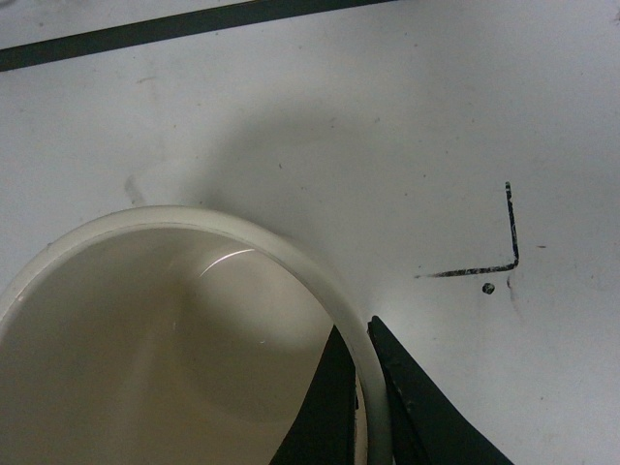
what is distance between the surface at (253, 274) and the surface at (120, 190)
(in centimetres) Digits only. 8.2
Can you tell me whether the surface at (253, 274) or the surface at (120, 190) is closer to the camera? surface at (253, 274)
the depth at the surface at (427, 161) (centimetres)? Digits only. 16.3
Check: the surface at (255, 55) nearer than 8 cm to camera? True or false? false
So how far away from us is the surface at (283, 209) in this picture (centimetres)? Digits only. 17.0
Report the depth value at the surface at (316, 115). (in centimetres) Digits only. 17.0
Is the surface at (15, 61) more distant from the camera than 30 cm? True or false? false
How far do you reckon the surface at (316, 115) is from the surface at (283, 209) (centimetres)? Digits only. 4.4
